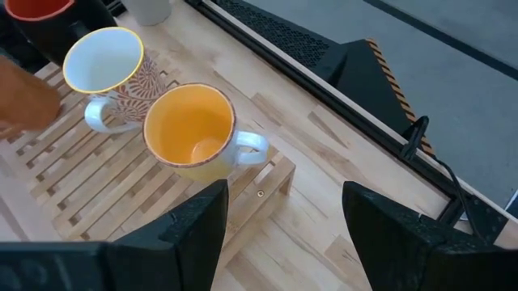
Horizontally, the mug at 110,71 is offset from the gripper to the left.
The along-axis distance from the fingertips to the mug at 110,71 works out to 21.5 cm.
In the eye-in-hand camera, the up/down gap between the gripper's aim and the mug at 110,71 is 3.2 cm up.
